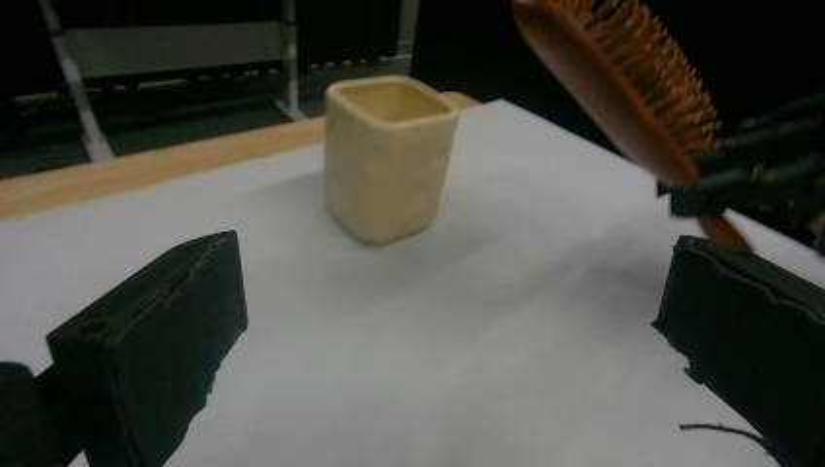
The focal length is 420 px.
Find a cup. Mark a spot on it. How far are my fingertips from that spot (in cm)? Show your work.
Where the fingertips would meet: at (448, 261), depth: about 11.4 cm
Cup: at (390, 154), depth: about 29.5 cm
Forward = object depth - fingertip depth = 29.5 - 11.4 = 18.1 cm
Right of the fingertips: about -2.5 cm
Down from the fingertips: about -6.3 cm
Distance = sqrt(forward^2 + right^2 + down^2) = sqrt(18.1^2 + (-2.5)^2 + (-6.3)^2) = 19.3 cm
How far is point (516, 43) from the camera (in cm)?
139.9
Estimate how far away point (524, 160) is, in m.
0.515
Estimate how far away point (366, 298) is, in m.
0.311
